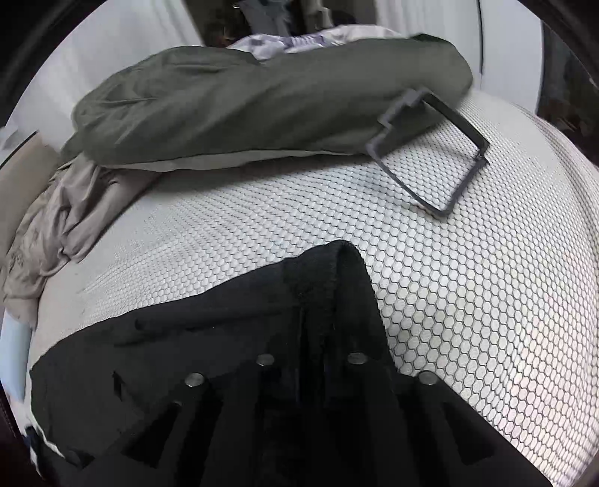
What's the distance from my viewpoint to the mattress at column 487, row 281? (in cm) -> Relative to the camera, the mattress at column 487, row 281 sits at a depth of 16.8 cm.
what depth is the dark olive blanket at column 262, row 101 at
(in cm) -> The photo places the dark olive blanket at column 262, row 101 at a depth of 20.8 cm.
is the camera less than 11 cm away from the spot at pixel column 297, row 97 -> No
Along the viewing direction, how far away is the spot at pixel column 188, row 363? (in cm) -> By my estimate, the spot at pixel column 188, row 363 is 17.4 cm from the camera.
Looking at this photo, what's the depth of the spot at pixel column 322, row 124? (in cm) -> The range from the camera to the spot at pixel column 322, row 124 is 22.8 cm.
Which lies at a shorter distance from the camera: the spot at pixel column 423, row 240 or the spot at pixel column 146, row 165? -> Between the spot at pixel column 423, row 240 and the spot at pixel column 146, row 165, the one that comes first in depth is the spot at pixel column 423, row 240.
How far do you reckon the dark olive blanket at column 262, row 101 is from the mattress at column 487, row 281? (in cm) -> The real-world distance between the dark olive blanket at column 262, row 101 and the mattress at column 487, row 281 is approximately 29.7 cm.
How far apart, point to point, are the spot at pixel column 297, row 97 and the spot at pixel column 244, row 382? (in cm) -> The 3D distance between the spot at pixel column 297, row 97 and the spot at pixel column 244, row 382 comes to 25.3 cm.
